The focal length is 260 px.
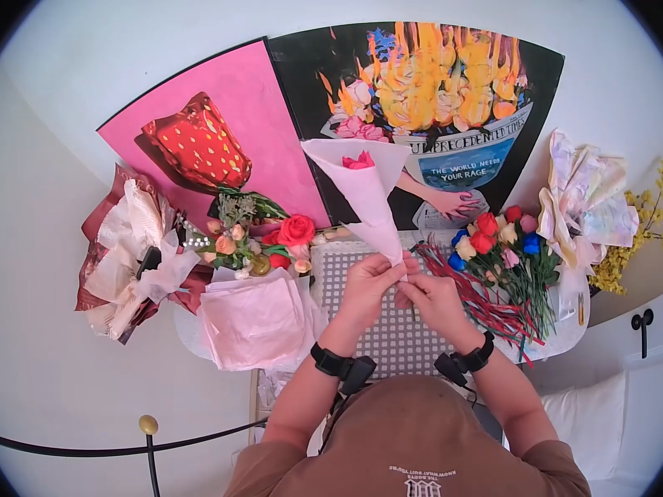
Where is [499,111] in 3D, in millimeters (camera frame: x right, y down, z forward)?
(282, -234, 315)

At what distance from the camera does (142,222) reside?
499 millimetres

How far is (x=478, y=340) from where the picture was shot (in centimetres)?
33.8

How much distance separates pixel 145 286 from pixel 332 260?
1.568 feet

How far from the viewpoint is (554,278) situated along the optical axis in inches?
18.34

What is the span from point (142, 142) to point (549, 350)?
3.634ft

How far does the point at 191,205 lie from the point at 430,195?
2.084 ft

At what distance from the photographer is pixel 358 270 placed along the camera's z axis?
0.39m

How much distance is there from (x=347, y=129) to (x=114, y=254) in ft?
2.02

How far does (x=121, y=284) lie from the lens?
0.49 m

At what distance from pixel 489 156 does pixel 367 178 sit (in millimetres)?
330

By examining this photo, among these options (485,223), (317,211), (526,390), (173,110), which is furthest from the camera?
(317,211)

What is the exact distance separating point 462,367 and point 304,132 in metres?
0.48

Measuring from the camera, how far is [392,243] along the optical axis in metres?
0.33

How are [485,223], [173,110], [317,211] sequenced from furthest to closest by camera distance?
[317,211] > [485,223] > [173,110]

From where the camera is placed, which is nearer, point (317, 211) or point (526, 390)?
point (526, 390)

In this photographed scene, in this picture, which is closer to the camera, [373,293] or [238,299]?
[373,293]

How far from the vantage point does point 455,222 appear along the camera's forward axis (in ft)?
2.08

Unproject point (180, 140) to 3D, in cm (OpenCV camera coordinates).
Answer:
(-30.6, -22.4, 42.1)

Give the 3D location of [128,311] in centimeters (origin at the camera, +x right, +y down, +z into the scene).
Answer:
(-45.8, 13.6, 42.7)

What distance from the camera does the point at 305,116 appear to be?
15.21 inches

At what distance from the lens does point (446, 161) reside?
1.478 ft

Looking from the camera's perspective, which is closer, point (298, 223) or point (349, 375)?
point (349, 375)
